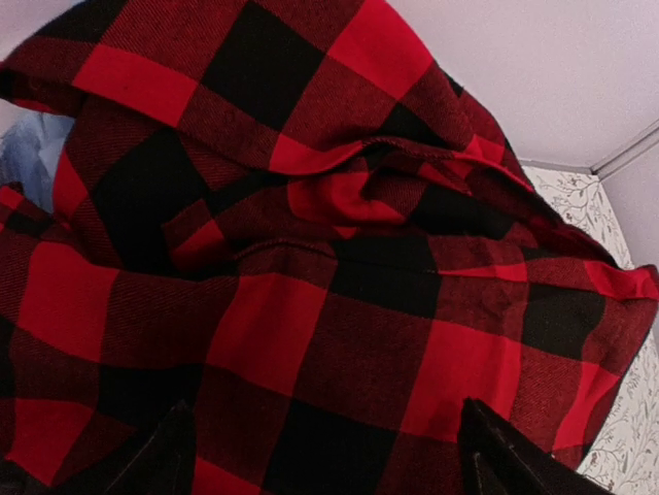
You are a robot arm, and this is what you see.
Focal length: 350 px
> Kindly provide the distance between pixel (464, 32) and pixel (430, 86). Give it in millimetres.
118 mm
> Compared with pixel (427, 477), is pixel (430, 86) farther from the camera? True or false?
true
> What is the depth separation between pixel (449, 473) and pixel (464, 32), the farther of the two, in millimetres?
118 mm
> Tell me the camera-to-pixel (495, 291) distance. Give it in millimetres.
113 mm
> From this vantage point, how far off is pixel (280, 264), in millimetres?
112 mm
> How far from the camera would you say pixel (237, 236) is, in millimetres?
114 mm
